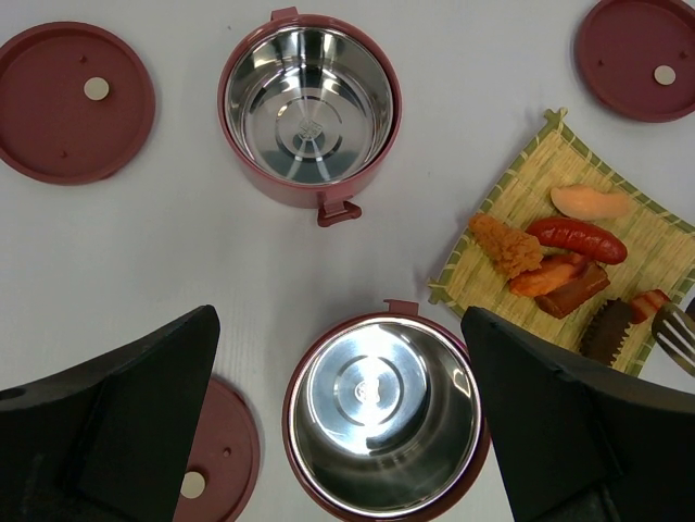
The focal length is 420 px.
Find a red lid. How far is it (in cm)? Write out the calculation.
Location: (61, 136)
Opposite edges: (77, 23), (77, 183)
Span in pixels = 183 - 23 = 160 px
True span: about 14.3 cm
Depth = focal length * true span / span in pixels = 420 * 14.3 / 160 = 37.5 cm
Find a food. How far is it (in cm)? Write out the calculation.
Location: (563, 233)
Opposite edges: (531, 224), (627, 252)
Span in pixels = sqrt((627 - 531)^2 + (252 - 224)^2) = 100 px
True span: about 9.1 cm
Depth = focal length * true span / span in pixels = 420 * 9.1 / 100 = 38.2 cm
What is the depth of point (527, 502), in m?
0.104
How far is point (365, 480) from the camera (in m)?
0.313
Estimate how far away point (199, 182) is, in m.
0.379
